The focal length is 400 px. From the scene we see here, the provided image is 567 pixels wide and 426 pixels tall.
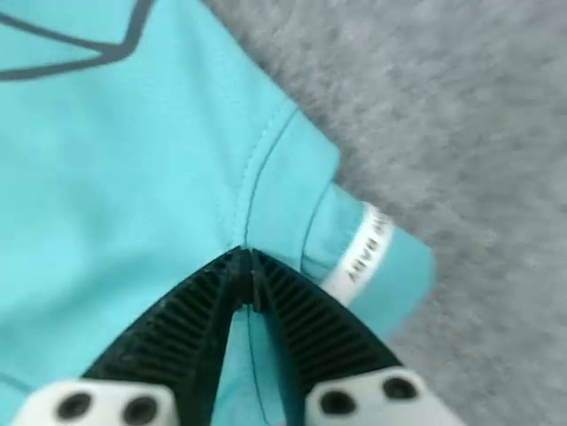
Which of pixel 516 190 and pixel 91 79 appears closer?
pixel 91 79

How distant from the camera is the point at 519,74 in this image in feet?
0.46

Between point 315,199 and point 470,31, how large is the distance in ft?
0.25

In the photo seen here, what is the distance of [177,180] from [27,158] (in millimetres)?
43

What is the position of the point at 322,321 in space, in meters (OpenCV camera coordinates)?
(0.011, 0.028, 0.097)

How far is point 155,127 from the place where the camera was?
12.3 cm

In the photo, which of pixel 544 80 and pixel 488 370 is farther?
pixel 488 370

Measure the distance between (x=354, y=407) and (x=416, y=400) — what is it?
0.01m

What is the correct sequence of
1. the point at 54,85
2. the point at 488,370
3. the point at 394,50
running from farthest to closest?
the point at 488,370
the point at 394,50
the point at 54,85

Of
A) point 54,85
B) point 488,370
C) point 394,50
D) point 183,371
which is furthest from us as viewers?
point 488,370

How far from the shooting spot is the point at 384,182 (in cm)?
14.4

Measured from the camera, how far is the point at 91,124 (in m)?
0.12

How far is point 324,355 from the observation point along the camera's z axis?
0.290ft

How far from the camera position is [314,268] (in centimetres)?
13.1

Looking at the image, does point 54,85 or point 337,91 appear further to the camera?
point 337,91

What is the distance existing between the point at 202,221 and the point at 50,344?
0.06m

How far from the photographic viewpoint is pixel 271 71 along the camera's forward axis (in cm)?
13.4

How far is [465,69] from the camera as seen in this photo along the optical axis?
13.7 cm

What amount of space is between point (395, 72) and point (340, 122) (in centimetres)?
2.5

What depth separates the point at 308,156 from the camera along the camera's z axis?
12.9 cm

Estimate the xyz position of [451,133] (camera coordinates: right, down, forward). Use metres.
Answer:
(0.060, -0.026, 0.141)

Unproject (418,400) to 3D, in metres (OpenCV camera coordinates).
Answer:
(0.025, 0.035, 0.073)

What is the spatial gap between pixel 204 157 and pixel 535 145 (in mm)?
119
